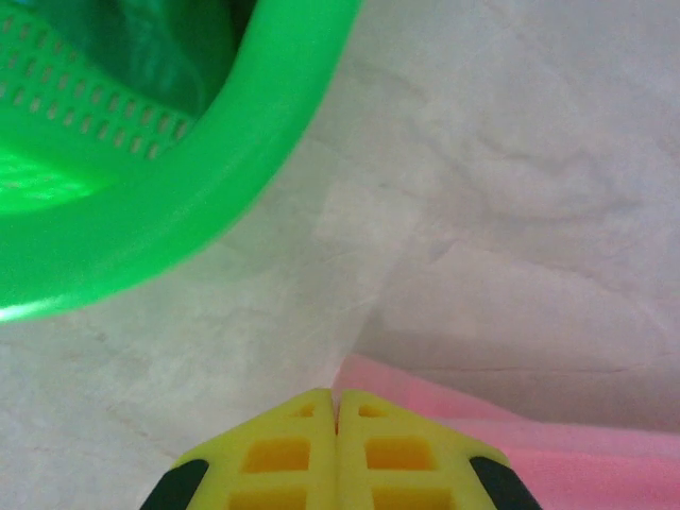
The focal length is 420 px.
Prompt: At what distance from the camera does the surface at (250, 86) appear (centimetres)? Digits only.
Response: 6.7

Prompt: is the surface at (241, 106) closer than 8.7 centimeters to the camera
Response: yes

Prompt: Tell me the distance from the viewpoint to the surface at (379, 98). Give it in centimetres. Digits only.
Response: 16.6

